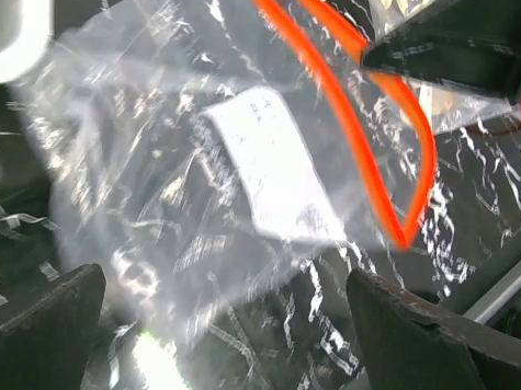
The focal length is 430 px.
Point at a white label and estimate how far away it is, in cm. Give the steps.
Pixel: (280, 173)
Opposite edges: (239, 96), (306, 241)
Span in the image = √((306 − 239)² + (241 − 96)²) = 160 px
Real span ≈ 14.4 cm
Depth = focal length × real span / span in the image = 430 × 14.4 / 160 = 38.7 cm
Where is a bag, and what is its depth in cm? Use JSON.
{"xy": [154, 191], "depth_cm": 33.9}
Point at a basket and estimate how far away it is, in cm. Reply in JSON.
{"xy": [10, 62], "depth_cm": 21.4}
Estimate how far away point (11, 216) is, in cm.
29.6
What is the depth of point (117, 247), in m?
0.321
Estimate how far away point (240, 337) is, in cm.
34.7
